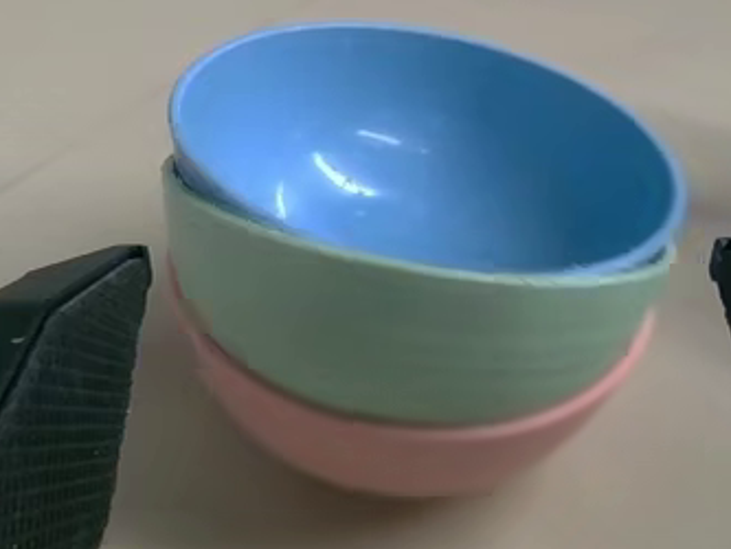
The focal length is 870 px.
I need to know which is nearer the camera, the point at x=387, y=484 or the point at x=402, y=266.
the point at x=402, y=266
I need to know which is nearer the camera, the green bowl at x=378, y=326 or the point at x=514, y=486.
the green bowl at x=378, y=326
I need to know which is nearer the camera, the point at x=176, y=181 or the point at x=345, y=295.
the point at x=345, y=295
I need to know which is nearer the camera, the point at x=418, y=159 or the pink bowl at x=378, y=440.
the pink bowl at x=378, y=440
